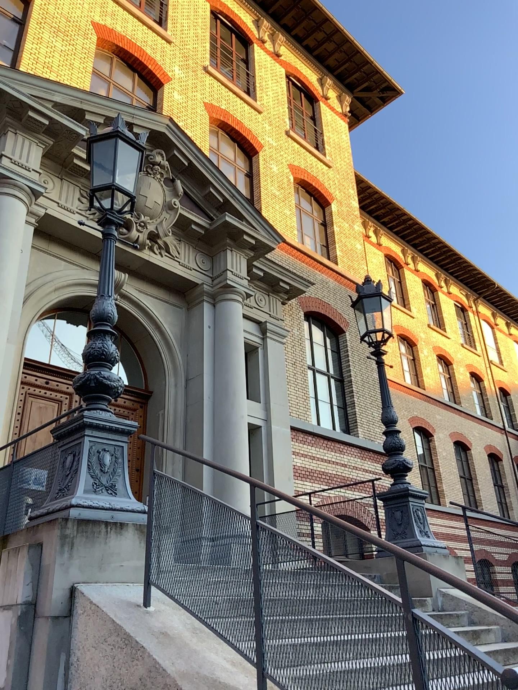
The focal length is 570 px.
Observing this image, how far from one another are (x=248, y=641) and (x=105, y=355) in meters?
2.57

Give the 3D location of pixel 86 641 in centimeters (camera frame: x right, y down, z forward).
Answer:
(-95, 168, 317)

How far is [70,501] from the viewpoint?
12.5 ft

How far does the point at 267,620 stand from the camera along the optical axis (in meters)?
2.66

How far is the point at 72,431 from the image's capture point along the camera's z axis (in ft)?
14.5

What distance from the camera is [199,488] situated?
3338 millimetres

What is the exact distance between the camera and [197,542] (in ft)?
10.6

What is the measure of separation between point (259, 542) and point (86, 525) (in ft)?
4.63

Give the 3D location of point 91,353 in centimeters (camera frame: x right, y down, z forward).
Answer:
(-135, 12, 466)

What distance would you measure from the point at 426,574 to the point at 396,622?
254mm

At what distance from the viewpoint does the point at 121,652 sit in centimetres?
294

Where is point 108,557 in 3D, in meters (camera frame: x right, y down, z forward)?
(-0.95, 1.40, 3.65)

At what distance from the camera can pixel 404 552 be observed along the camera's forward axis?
2.01 metres

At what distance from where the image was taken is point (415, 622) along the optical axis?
193 cm

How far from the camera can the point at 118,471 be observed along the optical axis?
4.13 meters

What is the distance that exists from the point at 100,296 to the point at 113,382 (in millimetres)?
766
